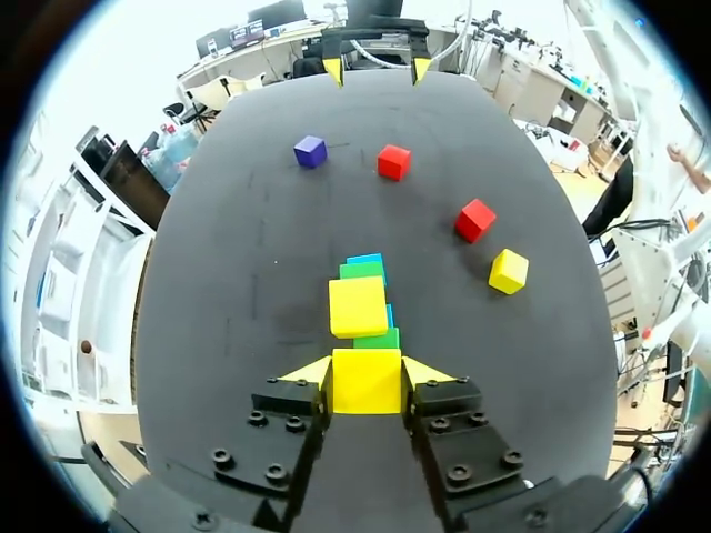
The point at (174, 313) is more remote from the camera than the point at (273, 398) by fifteen centimetres.
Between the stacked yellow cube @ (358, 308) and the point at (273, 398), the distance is seven centimetres.
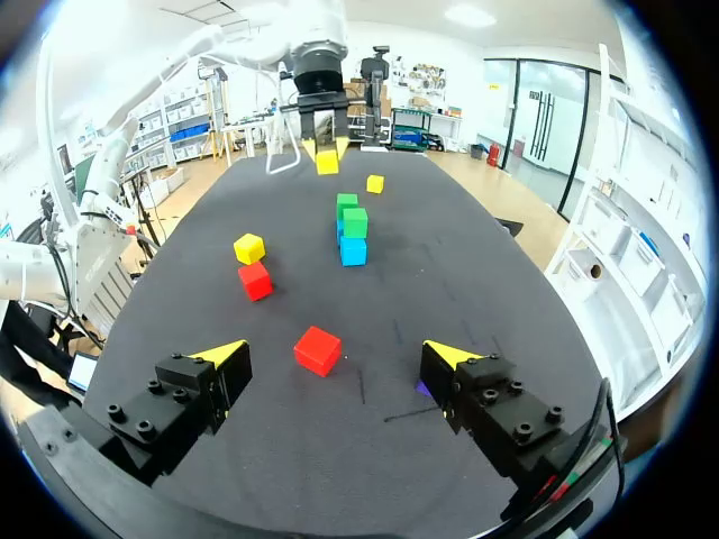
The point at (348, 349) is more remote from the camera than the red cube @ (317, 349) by three centimetres.
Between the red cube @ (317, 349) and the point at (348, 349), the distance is four centimetres.
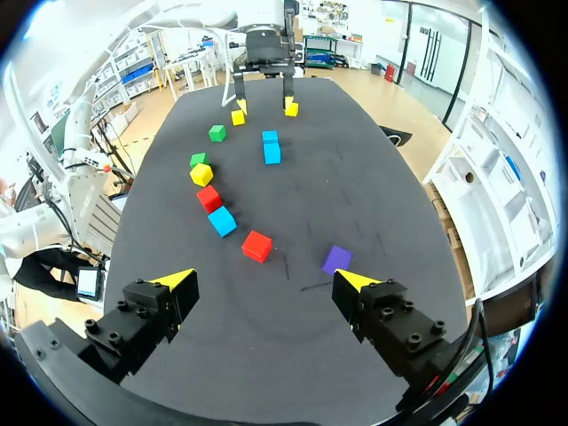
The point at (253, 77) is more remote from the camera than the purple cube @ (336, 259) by two hundred fifty centimetres.
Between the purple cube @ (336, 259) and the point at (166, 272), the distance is twenty-six centimetres.
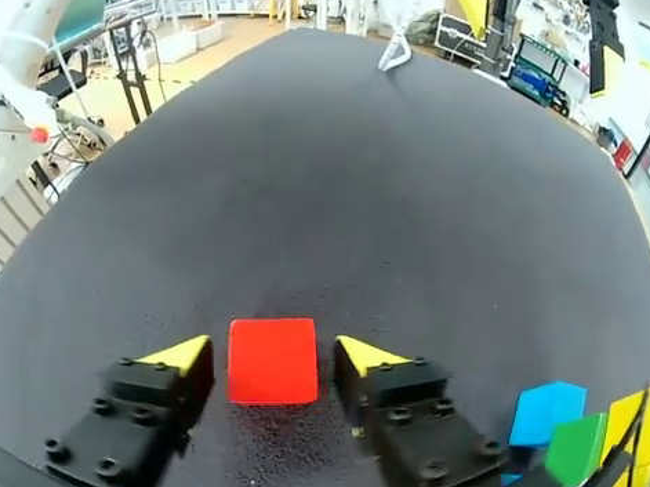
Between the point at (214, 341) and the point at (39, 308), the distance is twelve centimetres.
